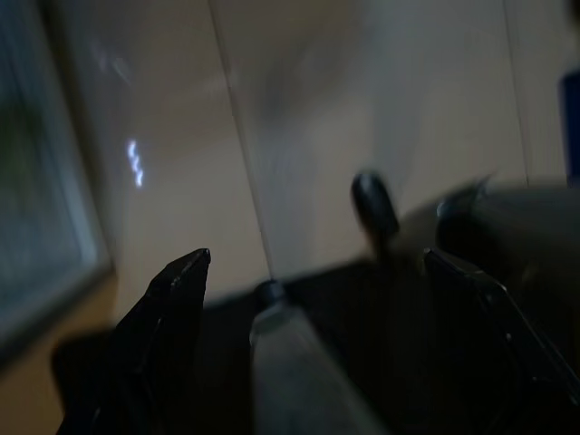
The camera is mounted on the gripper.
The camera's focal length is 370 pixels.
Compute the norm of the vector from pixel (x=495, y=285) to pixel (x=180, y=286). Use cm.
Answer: 7.4 centimeters
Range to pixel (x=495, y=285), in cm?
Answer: 8.5 centimeters
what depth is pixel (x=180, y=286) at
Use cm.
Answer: 9.0 centimeters
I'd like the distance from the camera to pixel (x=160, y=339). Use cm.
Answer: 7.5 centimeters
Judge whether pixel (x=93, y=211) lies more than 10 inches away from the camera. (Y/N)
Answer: Y
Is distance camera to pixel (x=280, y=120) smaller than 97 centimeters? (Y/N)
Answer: Y
